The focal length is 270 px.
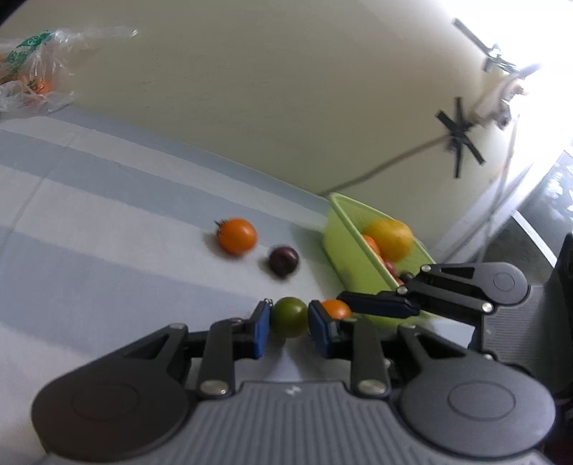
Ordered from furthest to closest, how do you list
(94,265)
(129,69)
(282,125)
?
(282,125), (129,69), (94,265)

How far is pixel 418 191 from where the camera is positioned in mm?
515

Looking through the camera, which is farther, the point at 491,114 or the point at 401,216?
the point at 401,216

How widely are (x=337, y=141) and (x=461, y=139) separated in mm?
279

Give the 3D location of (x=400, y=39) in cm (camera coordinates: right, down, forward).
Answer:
(15.8, -30.2, 27.9)

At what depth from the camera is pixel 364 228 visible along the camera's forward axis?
0.350 meters

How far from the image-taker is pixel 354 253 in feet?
0.817

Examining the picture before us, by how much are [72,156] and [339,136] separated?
35.9 cm

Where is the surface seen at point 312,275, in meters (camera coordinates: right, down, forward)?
(0.019, 0.028, 0.249)

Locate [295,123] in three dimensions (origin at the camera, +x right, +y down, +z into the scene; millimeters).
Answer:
(4, -175, 353)

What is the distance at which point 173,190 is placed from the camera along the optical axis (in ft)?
0.742

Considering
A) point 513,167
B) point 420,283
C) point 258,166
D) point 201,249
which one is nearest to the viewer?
point 420,283

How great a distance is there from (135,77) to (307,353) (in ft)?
1.167

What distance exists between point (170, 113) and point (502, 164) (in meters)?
0.755

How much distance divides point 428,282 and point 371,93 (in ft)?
1.037

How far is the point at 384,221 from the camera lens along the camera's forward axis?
32.7cm

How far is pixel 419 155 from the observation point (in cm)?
44.7

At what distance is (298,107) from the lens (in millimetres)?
336

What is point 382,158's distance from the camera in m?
0.436

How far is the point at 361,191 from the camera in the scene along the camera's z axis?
1.563ft

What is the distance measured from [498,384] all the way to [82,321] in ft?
0.562

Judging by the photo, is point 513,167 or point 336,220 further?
point 513,167

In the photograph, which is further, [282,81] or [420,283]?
[282,81]
